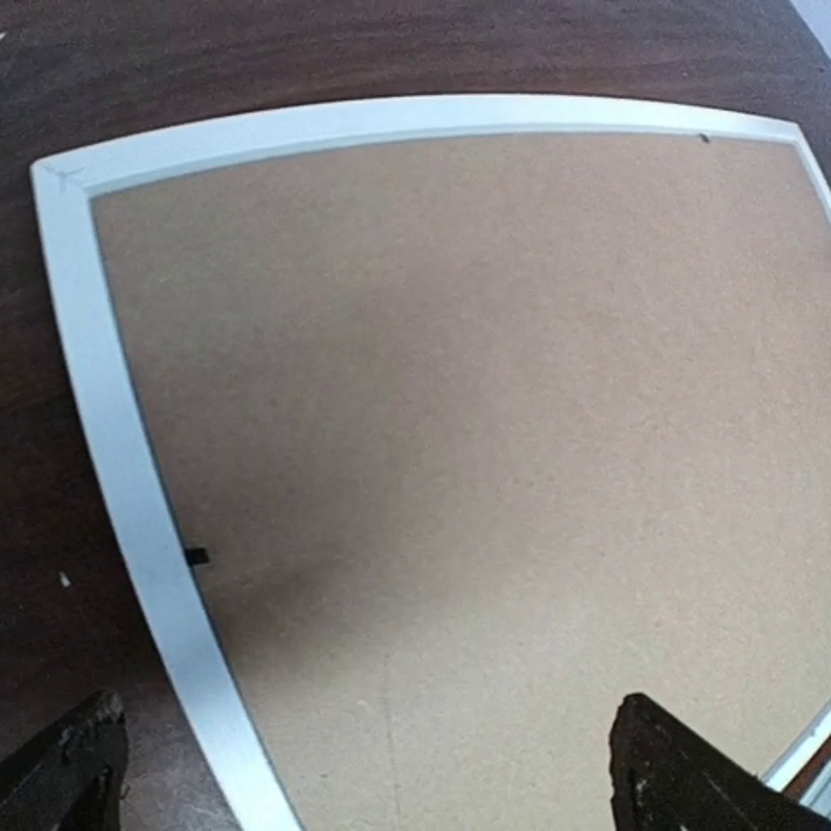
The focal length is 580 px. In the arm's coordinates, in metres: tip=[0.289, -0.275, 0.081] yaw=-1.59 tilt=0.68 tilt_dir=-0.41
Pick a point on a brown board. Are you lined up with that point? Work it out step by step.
Brown board: at (516, 414)
Where the gripper would land if lowered vertically: (300, 663)
Error right in the picture ~ 0.071 m
Error up in the picture ~ 0.077 m
Picture right, in the arm's axes = (cos(yaw), sin(yaw)) = (cos(-1.59), sin(-1.59)) = (-0.019, -1.000)
Picture up, in the arm's axes = (-sin(yaw), cos(yaw)) = (1.000, -0.019)
Move = error right * picture right + error up * picture up = 0.071 * (-0.019, -1.000) + 0.077 * (1.000, -0.019) = (0.076, -0.072) m
Target = tip + move = (0.289, -0.275) + (0.076, -0.072) = (0.365, -0.347) m
Length of the move = sqrt(0.076**2 + (-0.072)**2) = 0.105 m
Lined up (within 0.02 m)? 0.105 >= 0.02, so no
